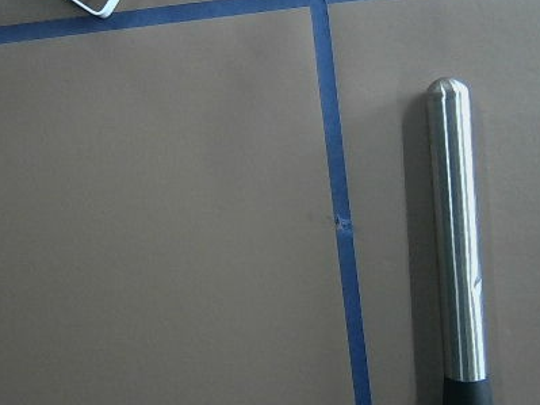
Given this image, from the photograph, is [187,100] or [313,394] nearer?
[187,100]

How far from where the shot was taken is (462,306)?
1.195 feet

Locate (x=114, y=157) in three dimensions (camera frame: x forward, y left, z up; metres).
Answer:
(0.360, 0.090, 0.026)

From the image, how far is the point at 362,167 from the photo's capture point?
36.8 cm

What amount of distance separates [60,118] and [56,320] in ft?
0.388

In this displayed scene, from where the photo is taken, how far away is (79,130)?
0.357 meters

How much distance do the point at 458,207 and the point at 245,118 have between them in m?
0.130

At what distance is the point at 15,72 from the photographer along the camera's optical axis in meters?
0.350

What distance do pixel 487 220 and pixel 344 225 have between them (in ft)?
0.280

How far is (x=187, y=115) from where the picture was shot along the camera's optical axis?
1.178 feet

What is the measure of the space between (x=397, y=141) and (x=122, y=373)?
0.695 feet

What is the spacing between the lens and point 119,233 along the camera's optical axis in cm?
36.7

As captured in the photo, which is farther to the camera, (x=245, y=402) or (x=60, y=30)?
(x=245, y=402)

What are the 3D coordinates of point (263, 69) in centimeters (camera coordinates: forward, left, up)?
(35.7, 0.4, 7.6)

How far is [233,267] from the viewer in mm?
373

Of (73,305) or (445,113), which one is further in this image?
(73,305)

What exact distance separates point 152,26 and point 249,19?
56mm

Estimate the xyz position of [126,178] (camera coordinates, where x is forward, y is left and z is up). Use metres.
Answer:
(0.362, 0.083, 0.014)

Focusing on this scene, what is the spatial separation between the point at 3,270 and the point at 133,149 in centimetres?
10.4

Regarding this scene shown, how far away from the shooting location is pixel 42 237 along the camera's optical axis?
365 millimetres

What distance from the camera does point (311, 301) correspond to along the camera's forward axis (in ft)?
1.242
